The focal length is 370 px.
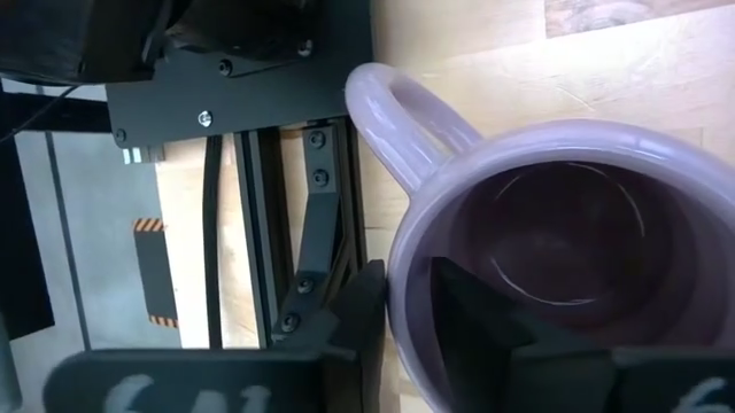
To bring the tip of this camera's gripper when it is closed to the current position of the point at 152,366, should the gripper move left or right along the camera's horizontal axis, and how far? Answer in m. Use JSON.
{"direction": "left", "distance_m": 0.031}

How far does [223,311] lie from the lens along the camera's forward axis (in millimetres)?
267

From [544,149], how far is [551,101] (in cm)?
10.5

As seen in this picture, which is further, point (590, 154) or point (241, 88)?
point (241, 88)

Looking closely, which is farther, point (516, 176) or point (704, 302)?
point (516, 176)

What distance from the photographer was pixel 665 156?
75 millimetres

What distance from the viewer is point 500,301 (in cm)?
7.6

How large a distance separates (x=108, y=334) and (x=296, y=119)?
216.2 cm

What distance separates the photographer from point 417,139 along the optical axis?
0.324 ft

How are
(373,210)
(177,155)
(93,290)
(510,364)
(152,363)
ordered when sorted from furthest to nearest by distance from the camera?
1. (93,290)
2. (177,155)
3. (373,210)
4. (510,364)
5. (152,363)

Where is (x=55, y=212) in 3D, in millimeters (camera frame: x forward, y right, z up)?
(1850, -1587, -14)

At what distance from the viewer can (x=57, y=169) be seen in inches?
71.16

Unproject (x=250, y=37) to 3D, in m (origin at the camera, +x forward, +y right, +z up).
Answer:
(0.163, -0.053, 0.076)

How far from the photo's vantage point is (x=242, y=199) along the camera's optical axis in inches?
8.91

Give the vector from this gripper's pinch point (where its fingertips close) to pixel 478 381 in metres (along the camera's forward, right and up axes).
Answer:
(-0.040, 0.010, -0.013)

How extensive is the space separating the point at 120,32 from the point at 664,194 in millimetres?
177

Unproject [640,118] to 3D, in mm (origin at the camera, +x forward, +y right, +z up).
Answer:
(153, 112, 38)

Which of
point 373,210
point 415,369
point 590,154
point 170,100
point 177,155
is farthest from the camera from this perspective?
point 177,155

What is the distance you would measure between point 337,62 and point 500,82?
7.9cm

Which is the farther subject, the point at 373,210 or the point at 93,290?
the point at 93,290

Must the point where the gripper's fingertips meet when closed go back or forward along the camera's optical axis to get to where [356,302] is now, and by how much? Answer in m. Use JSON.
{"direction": "back", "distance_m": 0.034}

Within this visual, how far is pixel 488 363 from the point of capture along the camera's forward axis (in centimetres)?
6.4

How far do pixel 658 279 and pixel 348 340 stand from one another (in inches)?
5.30

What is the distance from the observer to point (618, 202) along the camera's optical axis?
14.6 cm

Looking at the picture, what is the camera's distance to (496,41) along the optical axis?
0.174 m

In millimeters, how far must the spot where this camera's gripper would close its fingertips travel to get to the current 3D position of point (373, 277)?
22

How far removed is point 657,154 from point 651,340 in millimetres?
87
